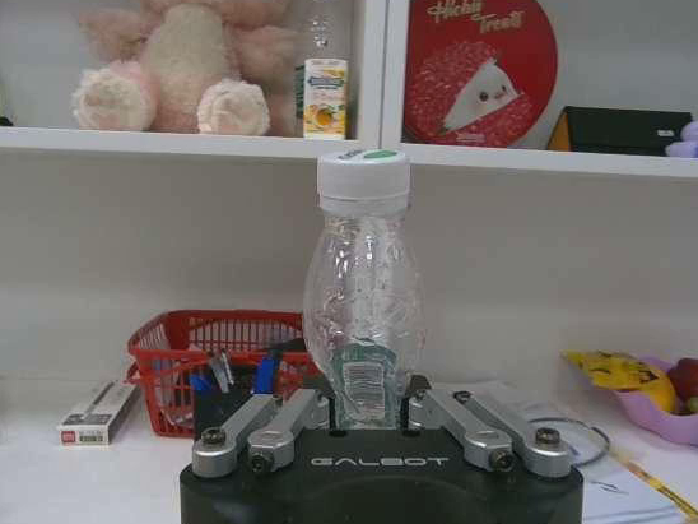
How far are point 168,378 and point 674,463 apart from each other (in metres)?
0.591

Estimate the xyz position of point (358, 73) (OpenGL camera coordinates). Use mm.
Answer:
(9, 181, -482)

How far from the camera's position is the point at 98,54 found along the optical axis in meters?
0.563

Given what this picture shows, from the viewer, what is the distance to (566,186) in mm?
722

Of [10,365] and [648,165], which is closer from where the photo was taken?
[648,165]

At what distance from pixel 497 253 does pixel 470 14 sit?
1.051 feet

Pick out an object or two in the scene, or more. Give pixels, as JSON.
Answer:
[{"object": "empty clear bottle", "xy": [363, 296]}]

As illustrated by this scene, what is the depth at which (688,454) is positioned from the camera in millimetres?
599

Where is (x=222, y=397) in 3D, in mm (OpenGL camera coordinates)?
(-118, -126, -459)

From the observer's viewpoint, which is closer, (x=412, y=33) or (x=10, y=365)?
(x=412, y=33)

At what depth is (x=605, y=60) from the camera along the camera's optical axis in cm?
69.5

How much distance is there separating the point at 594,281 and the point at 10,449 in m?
0.794

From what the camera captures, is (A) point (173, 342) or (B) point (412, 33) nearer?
(B) point (412, 33)

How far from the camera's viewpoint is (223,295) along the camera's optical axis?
72.1 centimetres

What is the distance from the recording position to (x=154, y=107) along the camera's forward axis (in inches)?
20.32

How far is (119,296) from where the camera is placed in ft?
2.333

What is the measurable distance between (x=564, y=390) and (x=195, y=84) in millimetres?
676

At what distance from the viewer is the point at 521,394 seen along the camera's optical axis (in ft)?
2.276
